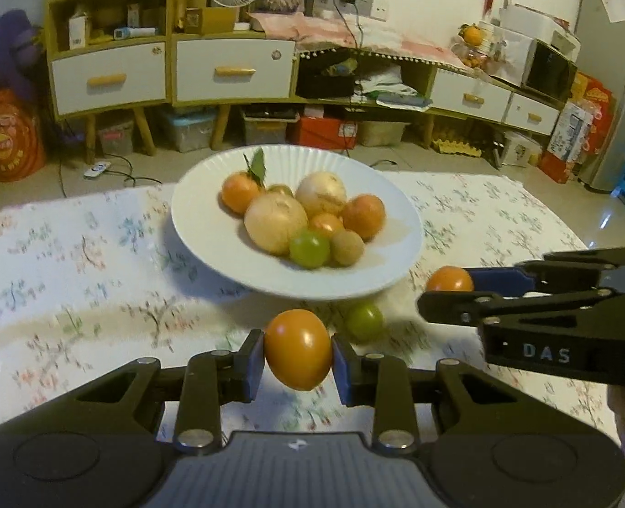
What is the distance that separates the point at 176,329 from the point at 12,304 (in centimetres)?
14.7

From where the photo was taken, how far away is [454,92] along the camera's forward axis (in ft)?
3.841

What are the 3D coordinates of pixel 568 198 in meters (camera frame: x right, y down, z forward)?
(1.364, -0.299, 1.411)

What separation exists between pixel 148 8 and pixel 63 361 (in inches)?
43.44

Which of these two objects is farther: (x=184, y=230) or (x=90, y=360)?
(x=184, y=230)

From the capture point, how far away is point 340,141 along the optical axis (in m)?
1.198

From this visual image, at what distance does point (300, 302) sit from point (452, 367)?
168 mm

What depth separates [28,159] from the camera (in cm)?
84.4

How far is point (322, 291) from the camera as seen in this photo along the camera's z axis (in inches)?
8.31

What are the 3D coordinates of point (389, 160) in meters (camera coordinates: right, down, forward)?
(0.290, -0.348, 1.221)

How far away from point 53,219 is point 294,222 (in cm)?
25.0

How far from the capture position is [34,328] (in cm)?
17.8

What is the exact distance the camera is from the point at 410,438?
0.195 ft

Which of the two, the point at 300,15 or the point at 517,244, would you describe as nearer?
the point at 517,244

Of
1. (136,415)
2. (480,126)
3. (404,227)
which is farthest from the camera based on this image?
(480,126)

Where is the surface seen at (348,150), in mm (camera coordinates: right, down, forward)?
(134, -385, 1221)

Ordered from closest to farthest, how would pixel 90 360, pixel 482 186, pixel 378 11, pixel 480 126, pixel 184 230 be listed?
pixel 90 360
pixel 184 230
pixel 482 186
pixel 378 11
pixel 480 126

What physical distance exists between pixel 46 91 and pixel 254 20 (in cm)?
74.8

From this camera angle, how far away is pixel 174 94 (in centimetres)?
89.4

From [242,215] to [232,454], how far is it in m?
0.255

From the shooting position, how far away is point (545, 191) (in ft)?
4.536

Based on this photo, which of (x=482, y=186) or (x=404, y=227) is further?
(x=482, y=186)

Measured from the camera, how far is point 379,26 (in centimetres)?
107.7
